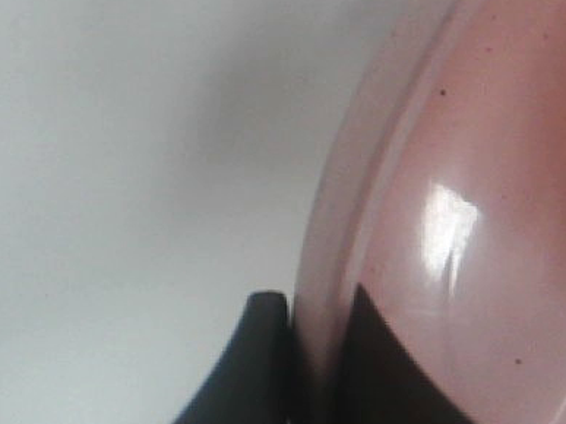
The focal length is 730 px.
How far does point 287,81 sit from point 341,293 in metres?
0.127

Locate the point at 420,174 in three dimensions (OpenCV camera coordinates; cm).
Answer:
(2.4, -0.7, 12.8)

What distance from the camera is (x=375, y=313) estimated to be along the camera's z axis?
0.108 meters

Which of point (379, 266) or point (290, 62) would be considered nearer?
point (379, 266)

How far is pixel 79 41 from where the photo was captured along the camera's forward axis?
19.0 cm

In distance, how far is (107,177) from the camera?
202 mm

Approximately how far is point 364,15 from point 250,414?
16.0 centimetres

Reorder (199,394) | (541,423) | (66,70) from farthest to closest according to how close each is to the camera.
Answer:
(66,70), (541,423), (199,394)

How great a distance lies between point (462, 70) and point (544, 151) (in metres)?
0.026

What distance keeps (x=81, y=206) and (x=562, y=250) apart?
0.124 meters

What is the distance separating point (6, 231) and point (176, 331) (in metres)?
0.057

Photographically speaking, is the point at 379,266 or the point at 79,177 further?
the point at 79,177

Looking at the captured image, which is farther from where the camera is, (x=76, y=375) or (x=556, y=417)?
(x=76, y=375)

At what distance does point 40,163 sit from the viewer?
0.195 meters

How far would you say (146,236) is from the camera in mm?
211

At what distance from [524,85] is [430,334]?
4.9 cm

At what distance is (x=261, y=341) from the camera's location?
100 mm

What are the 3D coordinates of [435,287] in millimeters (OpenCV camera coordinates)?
(28, 14, 137)

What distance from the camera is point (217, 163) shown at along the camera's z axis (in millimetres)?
212

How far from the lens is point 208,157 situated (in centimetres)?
21.1

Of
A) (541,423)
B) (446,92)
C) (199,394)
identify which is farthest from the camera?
(541,423)

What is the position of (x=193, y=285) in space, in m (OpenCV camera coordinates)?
(-0.026, 0.022, 0.220)

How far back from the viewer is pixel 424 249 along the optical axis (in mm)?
133
